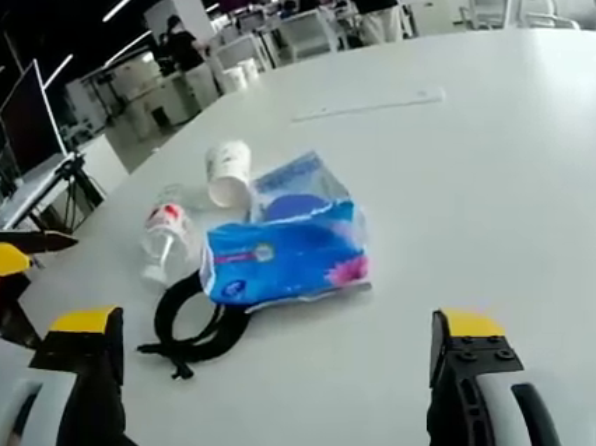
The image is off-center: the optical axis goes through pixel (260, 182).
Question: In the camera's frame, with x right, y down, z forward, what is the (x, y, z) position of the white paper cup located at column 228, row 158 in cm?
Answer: (-6.0, -3.5, 40.1)

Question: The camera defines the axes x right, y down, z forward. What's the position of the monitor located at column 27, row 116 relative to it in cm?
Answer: (-60.6, -16.7, 52.6)

